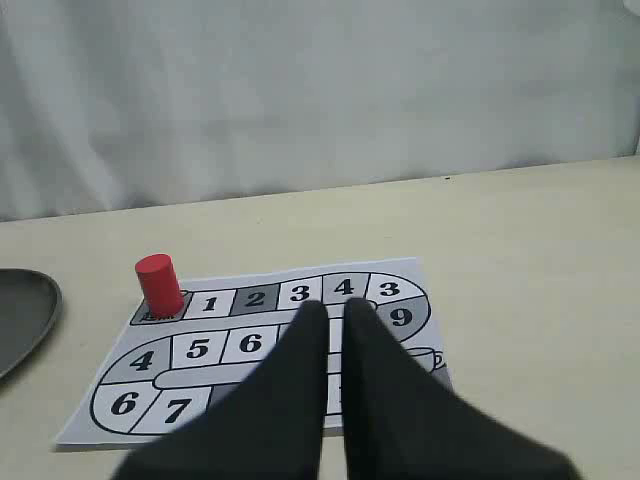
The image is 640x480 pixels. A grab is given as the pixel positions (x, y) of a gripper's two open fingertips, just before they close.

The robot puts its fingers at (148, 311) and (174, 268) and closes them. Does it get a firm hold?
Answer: Yes

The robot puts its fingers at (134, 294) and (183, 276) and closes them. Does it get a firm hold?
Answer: Yes

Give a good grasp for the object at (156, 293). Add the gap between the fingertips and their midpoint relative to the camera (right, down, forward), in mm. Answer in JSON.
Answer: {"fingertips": [[132, 297], [188, 279]], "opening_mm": 56, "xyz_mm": [-158, 69, 497]}

